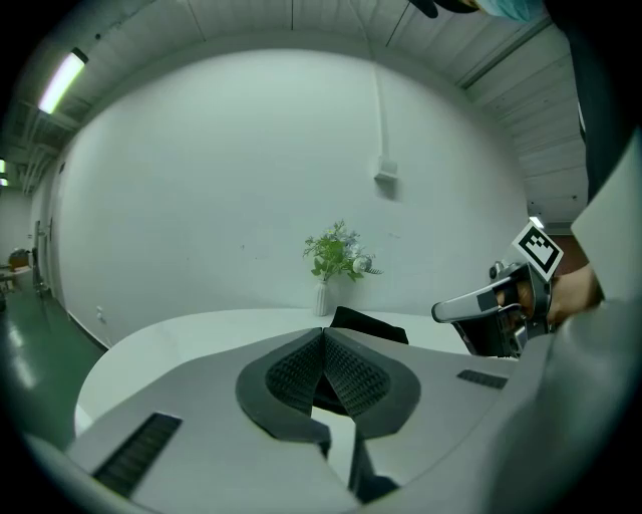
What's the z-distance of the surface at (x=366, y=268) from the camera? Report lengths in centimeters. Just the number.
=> 40
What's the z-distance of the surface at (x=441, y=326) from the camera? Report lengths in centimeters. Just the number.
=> 46
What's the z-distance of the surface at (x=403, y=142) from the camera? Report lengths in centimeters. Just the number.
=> 59
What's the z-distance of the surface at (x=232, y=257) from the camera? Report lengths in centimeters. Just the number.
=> 52
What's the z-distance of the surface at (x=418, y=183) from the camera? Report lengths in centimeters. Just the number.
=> 61
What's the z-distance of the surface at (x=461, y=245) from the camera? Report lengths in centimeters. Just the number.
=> 66
